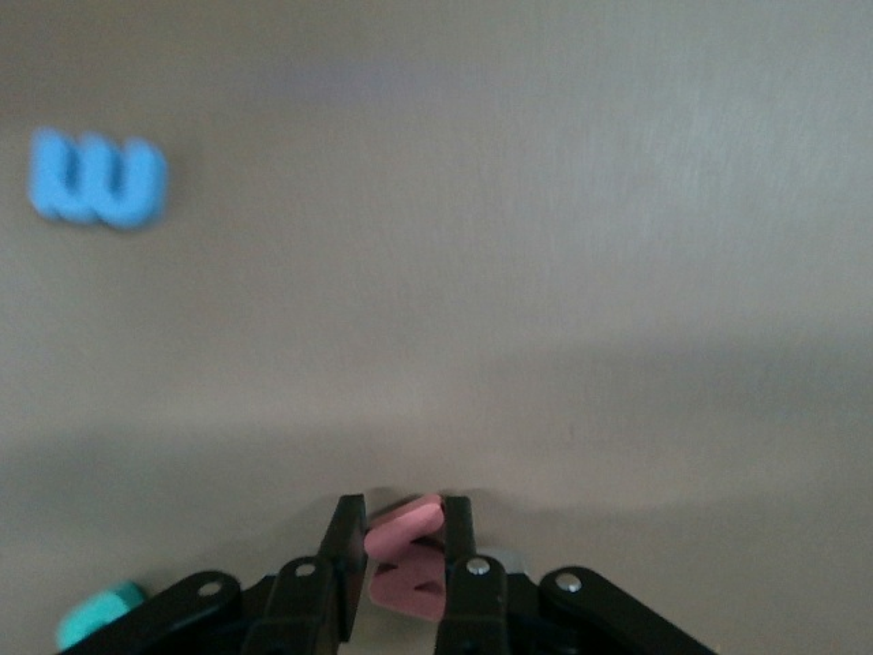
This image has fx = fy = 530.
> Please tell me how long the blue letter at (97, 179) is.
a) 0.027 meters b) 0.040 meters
b
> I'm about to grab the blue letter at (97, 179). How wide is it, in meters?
0.026 meters
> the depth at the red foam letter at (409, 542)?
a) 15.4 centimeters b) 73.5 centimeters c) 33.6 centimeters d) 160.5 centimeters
a
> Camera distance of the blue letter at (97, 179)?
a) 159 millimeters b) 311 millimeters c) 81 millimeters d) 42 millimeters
a
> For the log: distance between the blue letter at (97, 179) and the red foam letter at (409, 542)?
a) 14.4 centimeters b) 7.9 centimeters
a
